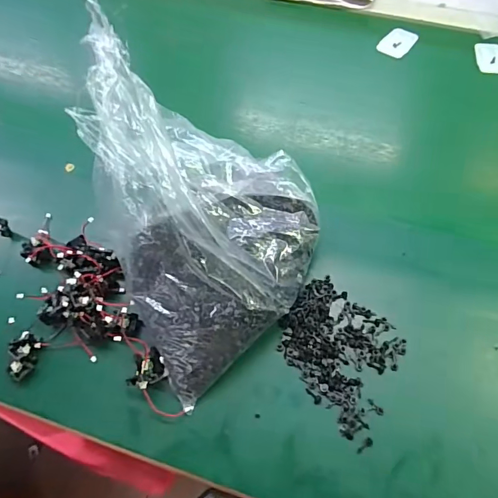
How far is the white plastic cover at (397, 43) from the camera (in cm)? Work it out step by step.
Endpoints: (407, 30), (386, 56)
True size ≈ 5.1 cm
Size in pixels = √((407 - 386)² + (56 - 30)²) = 33 px
Focal length ≈ 420 px
Depth = focal length × true size / size in pixels = 420 × 5.1 / 33 = 64.9 cm
